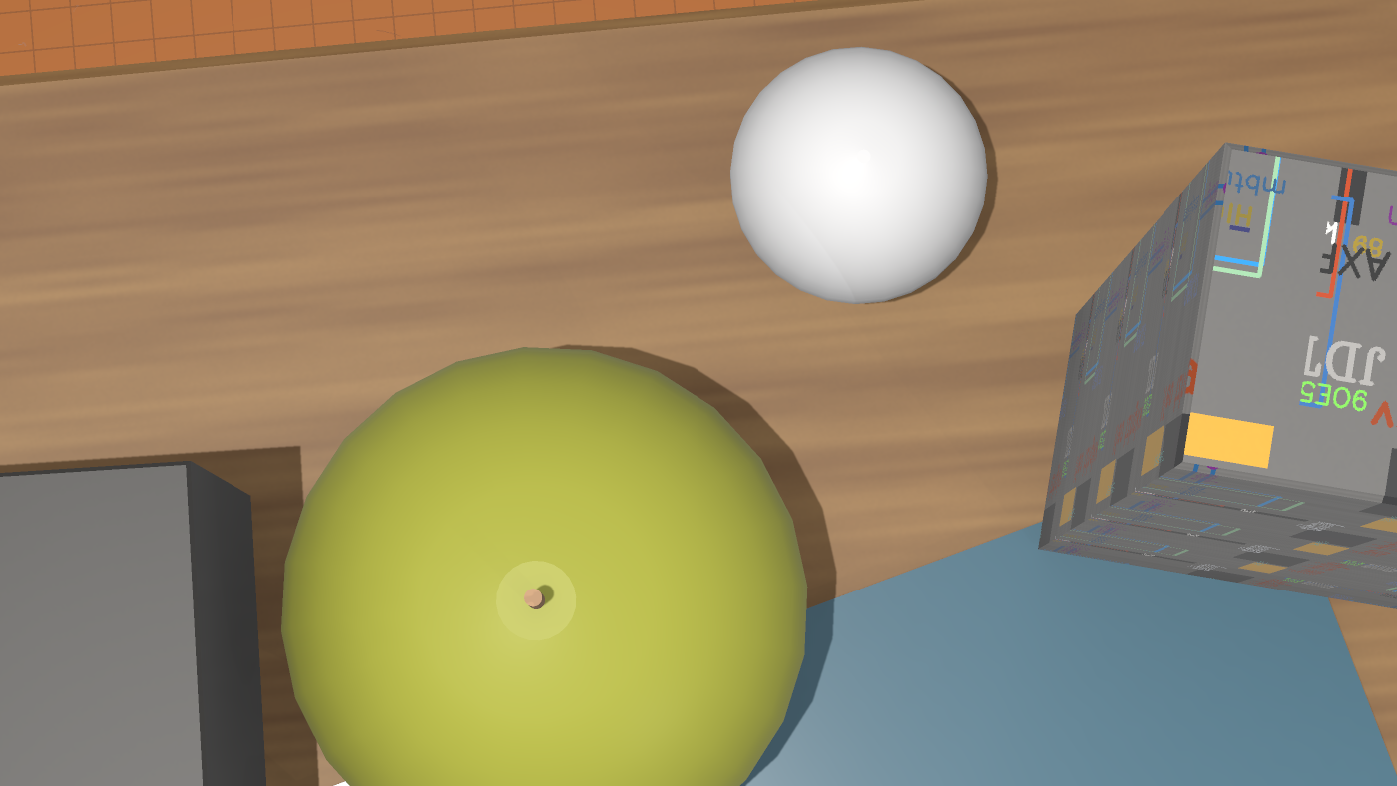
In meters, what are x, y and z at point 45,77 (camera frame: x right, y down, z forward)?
(-0.105, -0.051, 0.630)

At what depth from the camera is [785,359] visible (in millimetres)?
625

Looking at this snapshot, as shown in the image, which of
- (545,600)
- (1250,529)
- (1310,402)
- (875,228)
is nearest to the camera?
(1310,402)

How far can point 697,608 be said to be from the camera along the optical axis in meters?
0.553

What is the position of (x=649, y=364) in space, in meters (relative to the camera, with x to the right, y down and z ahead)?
(-0.008, -0.005, 0.625)

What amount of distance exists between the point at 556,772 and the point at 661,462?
46mm

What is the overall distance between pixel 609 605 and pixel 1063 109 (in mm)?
131

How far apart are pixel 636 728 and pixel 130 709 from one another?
7.1cm

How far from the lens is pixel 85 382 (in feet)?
2.051

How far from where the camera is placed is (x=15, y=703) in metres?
0.543

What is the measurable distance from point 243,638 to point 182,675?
55 mm

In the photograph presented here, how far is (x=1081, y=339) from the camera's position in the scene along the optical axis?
23.77 inches

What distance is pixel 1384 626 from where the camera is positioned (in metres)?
0.622

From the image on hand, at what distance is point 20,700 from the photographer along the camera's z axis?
543mm

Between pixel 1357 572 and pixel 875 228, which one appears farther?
pixel 875 228

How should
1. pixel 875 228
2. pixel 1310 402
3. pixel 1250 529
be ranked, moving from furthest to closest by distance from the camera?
pixel 875 228, pixel 1250 529, pixel 1310 402

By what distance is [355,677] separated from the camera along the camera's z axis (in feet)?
1.827

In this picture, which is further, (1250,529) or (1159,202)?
(1159,202)

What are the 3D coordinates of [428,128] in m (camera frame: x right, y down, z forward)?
(-0.043, -0.043, 0.629)

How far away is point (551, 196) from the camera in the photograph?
628mm

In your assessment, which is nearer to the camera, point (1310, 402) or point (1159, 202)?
point (1310, 402)

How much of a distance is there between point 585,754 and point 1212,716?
0.387ft
